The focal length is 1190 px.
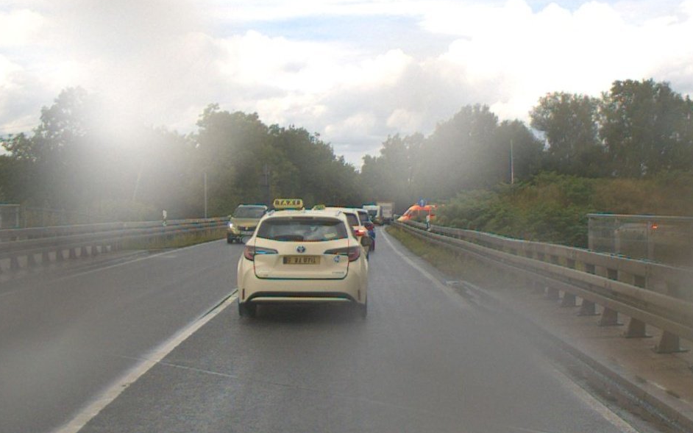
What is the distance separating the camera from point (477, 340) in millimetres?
13710

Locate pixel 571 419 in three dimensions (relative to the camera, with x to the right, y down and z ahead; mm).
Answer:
(1631, 1402, 8617)

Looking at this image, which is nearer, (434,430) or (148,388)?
(434,430)

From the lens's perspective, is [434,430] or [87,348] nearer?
[434,430]

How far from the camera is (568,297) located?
17030mm

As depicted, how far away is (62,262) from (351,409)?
2085 centimetres

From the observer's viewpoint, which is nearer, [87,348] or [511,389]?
[511,389]

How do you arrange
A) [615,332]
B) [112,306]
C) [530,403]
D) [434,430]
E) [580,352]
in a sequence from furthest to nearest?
[112,306] → [615,332] → [580,352] → [530,403] → [434,430]

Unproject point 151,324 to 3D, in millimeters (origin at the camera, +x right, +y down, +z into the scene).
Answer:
(-2479, 1316, 15195)

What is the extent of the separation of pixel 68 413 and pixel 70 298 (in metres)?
10.8

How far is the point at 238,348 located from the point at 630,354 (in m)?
4.05

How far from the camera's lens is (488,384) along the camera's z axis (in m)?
10.3

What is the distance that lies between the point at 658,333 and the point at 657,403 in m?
3.99

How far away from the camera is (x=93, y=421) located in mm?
8283

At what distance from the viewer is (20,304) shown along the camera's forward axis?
18.0 metres

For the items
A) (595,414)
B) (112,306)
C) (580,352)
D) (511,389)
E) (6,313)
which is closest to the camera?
(595,414)

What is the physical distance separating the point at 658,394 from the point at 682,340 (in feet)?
8.61

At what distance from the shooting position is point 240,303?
50.4ft

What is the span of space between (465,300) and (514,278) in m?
3.42

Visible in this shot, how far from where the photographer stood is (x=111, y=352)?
12.3m

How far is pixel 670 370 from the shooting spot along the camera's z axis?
1041 centimetres

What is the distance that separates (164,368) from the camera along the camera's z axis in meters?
10.8

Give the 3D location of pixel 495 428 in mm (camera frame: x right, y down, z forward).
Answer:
(1019, 1383, 8144)
